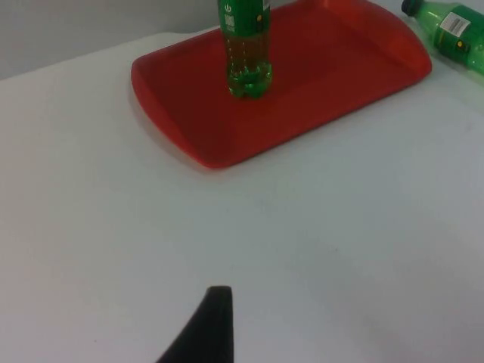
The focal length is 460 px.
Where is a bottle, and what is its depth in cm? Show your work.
Pixel: (244, 18)
Edges: (225, 49), (268, 48)
Size in the image = sqrt((268 - 225)**2 + (49 - 48)**2) = 43 px
True size ~ 5.2 cm
Depth = focal length * true size / size in the image = 460 * 5.2 / 43 = 55.6 cm
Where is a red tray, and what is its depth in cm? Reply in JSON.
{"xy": [343, 54], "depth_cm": 67.0}
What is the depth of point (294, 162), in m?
0.544
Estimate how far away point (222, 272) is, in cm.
45.3
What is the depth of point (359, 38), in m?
0.694
